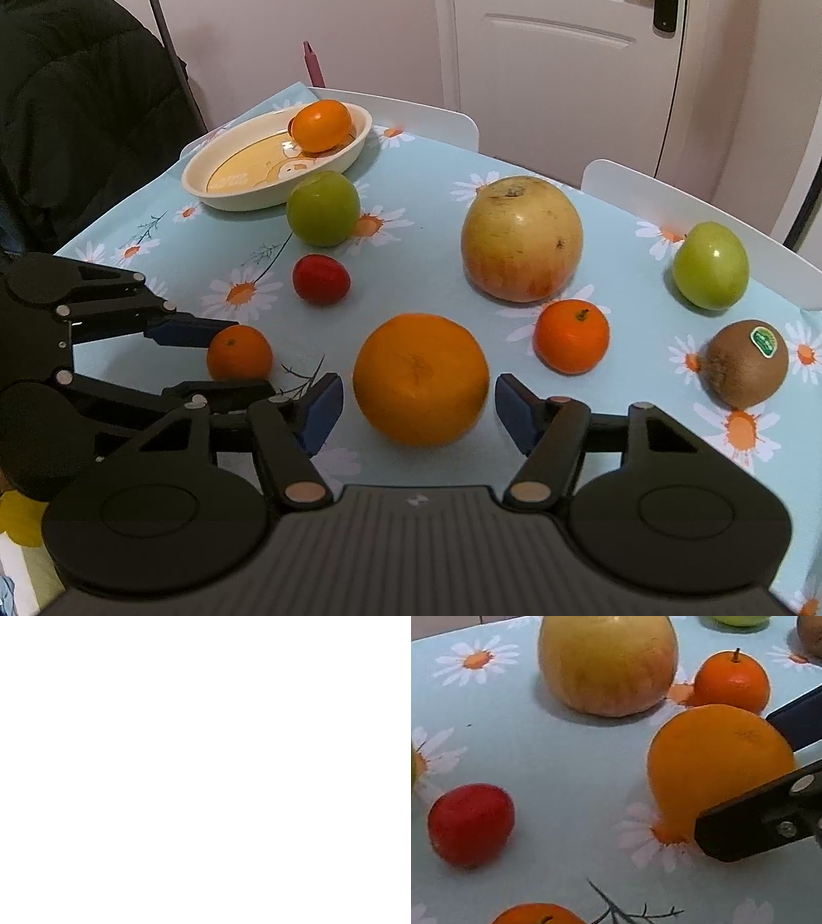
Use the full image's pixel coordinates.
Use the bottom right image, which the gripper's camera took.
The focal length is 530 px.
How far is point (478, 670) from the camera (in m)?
0.31
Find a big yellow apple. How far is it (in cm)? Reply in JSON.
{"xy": [608, 648], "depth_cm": 22.8}
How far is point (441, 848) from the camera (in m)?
0.20
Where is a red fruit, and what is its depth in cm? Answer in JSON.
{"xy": [469, 823], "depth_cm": 19.3}
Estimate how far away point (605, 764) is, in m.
0.24
